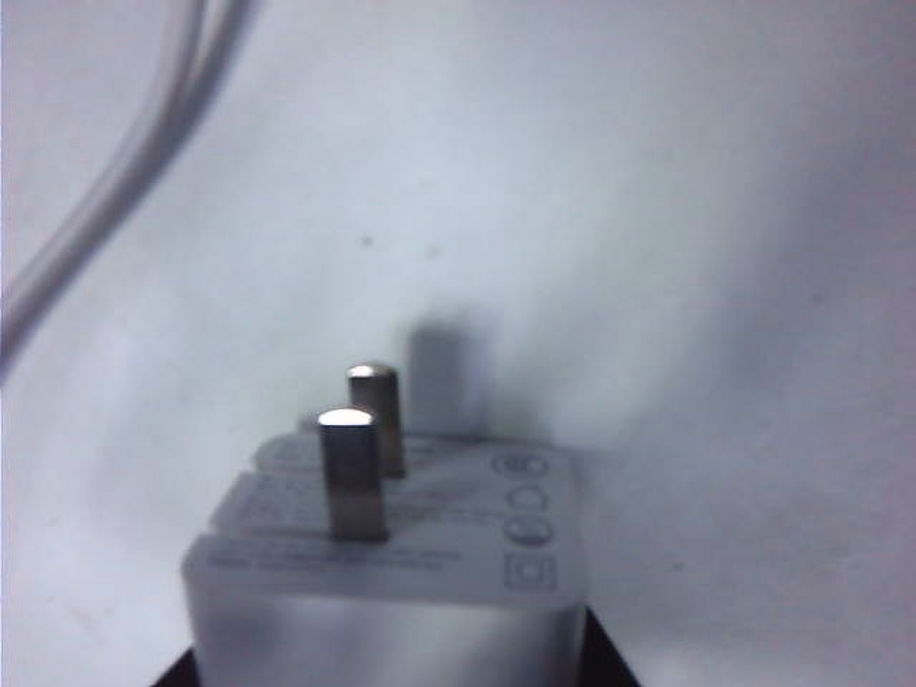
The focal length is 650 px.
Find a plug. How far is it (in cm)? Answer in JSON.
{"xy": [338, 573], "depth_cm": 6.7}
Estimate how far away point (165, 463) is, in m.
0.103
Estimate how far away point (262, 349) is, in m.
0.093
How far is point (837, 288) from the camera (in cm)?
8.3
